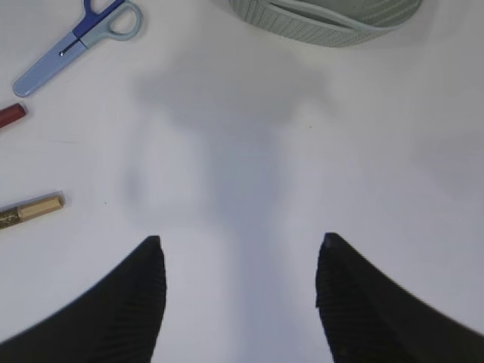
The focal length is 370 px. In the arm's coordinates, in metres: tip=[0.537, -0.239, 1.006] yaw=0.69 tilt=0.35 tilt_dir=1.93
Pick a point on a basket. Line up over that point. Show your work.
Basket: pixel (333, 23)
Going straight down, the gripper lands at: (207, 172)
Offset right in the image ≈ 0.086 m
Offset up in the image ≈ 0.112 m
Image right, in the arm's axes = (cos(yaw), sin(yaw)) = (cos(0.69), sin(0.69)) = (0.771, 0.637)
Image up, in the arm's axes = (-sin(yaw), cos(yaw)) = (-0.637, 0.771)
Move = offset right × image right + offset up × image up = 0.086 × (0.771, 0.637) + 0.112 × (-0.637, 0.771) = (-0.005, 0.141) m
New position = tip + move = (0.537, -0.239) + (-0.005, 0.141) = (0.532, -0.098) m
Length of the move = √((-0.005)² + 0.141²) = 0.141 m
Lined up to begin with (within 0.02 m)? 0.141 ≥ 0.02, so no
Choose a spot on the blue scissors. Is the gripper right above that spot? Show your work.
Blue scissors: pixel (79, 41)
Going straight down, the gripper lands at: (207, 172)
Offset right in the image ≈ -0.104 m
Offset up in the image ≈ 0.110 m
Image right, in the arm's axes = (cos(yaw), sin(yaw)) = (cos(0.69), sin(0.69)) = (0.771, 0.637)
Image up, in the arm's axes = (-sin(yaw), cos(yaw)) = (-0.637, 0.771)
Move = offset right × image right + offset up × image up = -0.104 × (0.771, 0.637) + 0.110 × (-0.637, 0.771) = (-0.150, 0.019) m
New position = tip + move = (0.537, -0.239) + (-0.150, 0.019) = (0.387, -0.220) m
Length of the move = √((-0.150)² + 0.019²) = 0.151 m
Lined up (within 0.02 m)? 0.151 ≥ 0.02, so no
